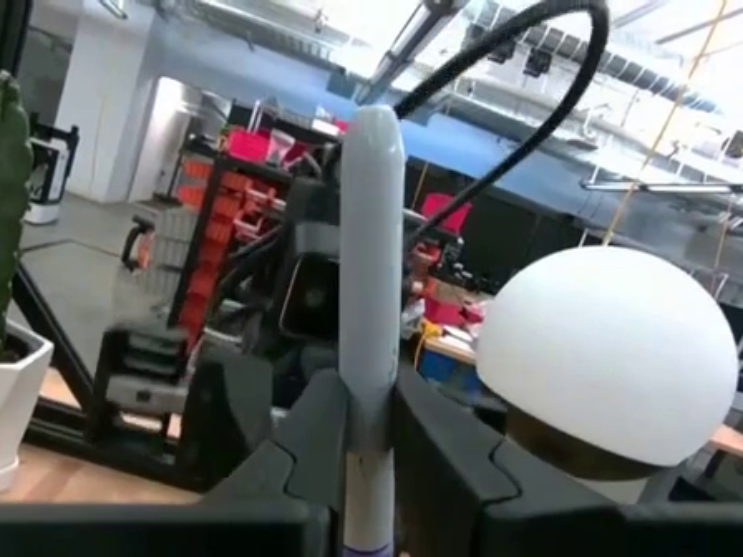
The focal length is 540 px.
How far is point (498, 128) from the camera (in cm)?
469.7
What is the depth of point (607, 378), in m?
0.390
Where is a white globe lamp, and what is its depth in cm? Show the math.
Location: (609, 347)
Edge pixels: (573, 437), (654, 257)
Apparent span = √((654 - 573)² + (437 - 257)²) = 197 px
Physical span ≈ 15.7 cm
Depth = focal length · physical span / apparent span = 540 · 15.7 / 197 = 43.0 cm
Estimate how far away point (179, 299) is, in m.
2.619
